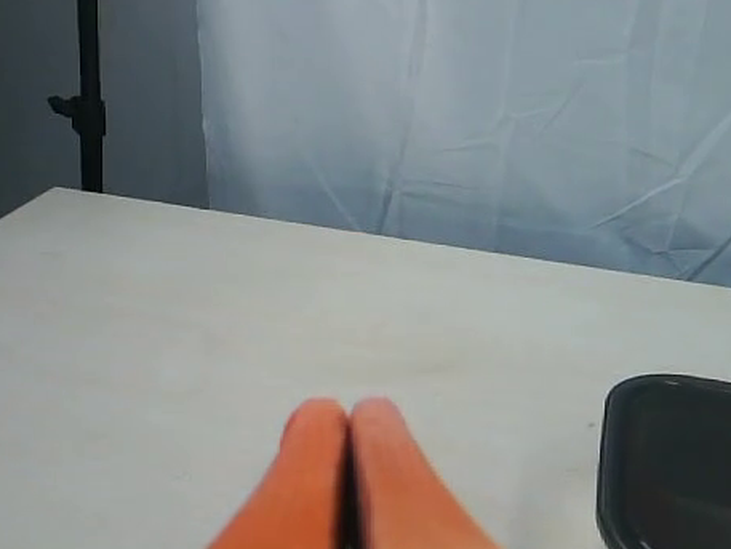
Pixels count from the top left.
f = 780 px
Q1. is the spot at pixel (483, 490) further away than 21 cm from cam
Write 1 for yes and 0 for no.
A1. 1

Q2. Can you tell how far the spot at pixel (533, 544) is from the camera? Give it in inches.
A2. 15.4 in

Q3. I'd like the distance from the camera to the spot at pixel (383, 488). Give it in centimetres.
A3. 9.0 cm

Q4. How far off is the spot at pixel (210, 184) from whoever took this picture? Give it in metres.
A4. 0.805 m

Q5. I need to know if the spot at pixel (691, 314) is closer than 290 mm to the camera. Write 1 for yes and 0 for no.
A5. 0

